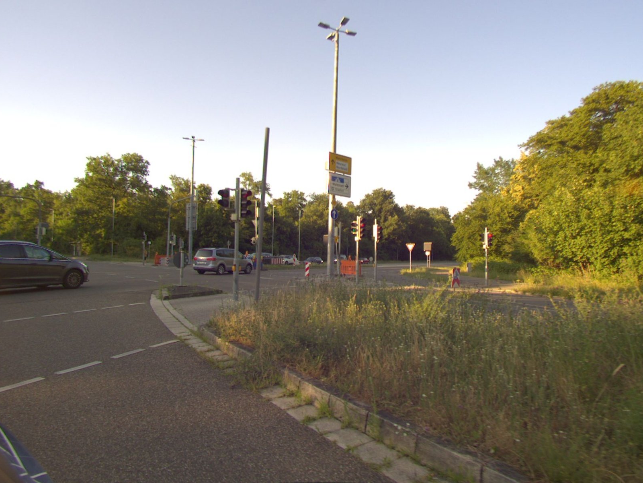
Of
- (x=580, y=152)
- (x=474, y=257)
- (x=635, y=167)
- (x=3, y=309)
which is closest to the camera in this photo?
(x=3, y=309)

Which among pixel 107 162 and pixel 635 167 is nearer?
pixel 635 167

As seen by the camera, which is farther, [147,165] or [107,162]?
[147,165]

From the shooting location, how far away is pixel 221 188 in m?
11.6

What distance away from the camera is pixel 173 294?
12.2 meters

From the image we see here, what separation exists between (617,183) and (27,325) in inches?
1337

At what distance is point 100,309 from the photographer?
31.8ft

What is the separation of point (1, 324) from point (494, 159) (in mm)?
63111

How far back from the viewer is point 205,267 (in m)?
24.8

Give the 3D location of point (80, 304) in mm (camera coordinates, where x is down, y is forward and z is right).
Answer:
(1596, 10572, -6322)

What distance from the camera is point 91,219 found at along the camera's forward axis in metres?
71.1

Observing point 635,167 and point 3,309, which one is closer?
point 3,309

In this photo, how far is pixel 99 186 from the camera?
73.4 metres

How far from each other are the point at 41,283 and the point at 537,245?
29242 mm

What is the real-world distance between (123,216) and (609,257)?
69.7 meters

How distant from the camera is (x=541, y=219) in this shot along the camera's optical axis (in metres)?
31.1

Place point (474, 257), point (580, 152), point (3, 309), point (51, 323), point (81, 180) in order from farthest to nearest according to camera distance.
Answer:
point (81, 180) > point (474, 257) > point (580, 152) > point (3, 309) > point (51, 323)

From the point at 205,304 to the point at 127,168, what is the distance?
73.5 m

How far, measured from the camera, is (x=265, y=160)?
7.20 meters

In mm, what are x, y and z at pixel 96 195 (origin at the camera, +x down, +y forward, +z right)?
(-7953, 72252, -40409)

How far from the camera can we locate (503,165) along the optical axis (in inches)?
2336

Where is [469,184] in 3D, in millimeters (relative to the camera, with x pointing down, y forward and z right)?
(-8618, 62857, 23266)

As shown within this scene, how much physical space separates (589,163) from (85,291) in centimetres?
3462
